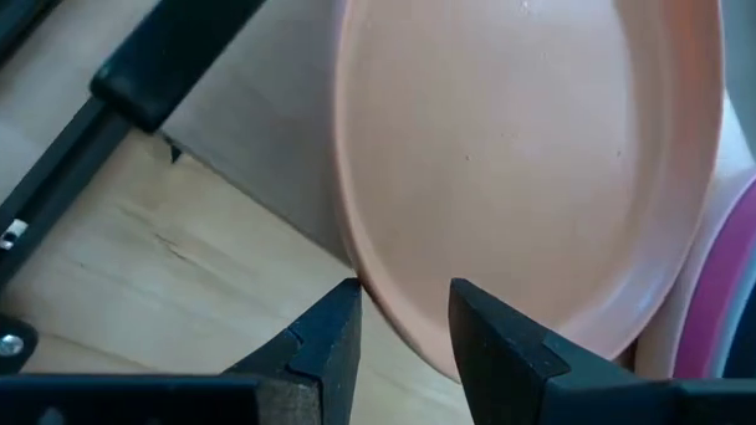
delta to the beige plate at (577,162) (gripper frame): 7.2 cm to the right, then 2.5 cm up, then 6.6 cm forward
